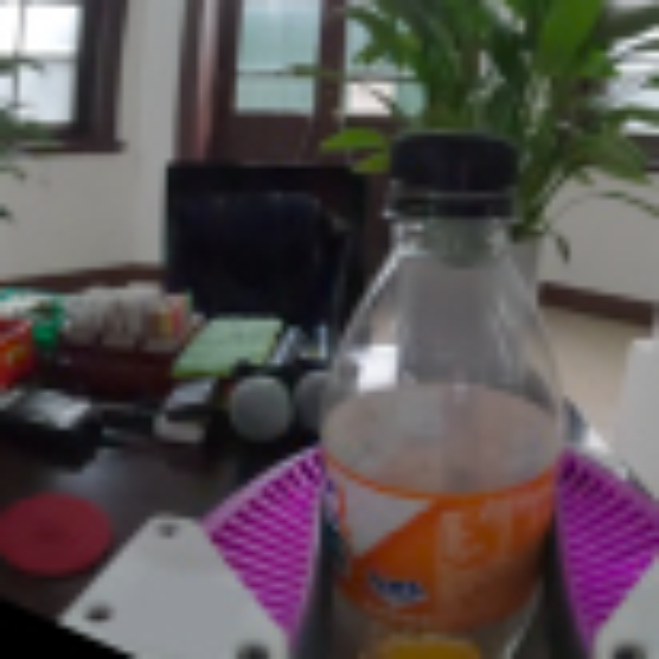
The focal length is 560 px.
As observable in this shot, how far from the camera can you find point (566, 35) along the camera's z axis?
411 mm

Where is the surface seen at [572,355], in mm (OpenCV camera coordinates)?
(1176, 157, 2571)

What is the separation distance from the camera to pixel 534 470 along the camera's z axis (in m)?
0.098

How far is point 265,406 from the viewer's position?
44.1 centimetres

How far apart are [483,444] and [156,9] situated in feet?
12.290

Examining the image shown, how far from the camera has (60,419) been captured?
43.2 centimetres

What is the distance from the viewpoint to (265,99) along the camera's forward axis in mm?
3549

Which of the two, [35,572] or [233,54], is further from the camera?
[233,54]

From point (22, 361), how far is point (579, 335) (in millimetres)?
2813

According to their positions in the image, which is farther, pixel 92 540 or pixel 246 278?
pixel 246 278

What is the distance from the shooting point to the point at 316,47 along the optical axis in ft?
11.184

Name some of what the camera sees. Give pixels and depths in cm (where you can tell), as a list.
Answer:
- plastic bottle (444, 438): 9.7 cm
- windows (310, 9)
- leafy potted plant (534, 35)

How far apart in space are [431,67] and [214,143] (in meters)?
3.395

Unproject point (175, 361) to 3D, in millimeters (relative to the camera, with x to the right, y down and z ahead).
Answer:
(-152, 35, 539)

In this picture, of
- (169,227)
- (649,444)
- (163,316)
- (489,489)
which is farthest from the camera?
(649,444)

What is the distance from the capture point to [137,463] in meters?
0.423

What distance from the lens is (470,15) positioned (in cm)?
51.5

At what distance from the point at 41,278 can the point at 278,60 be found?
213.7cm
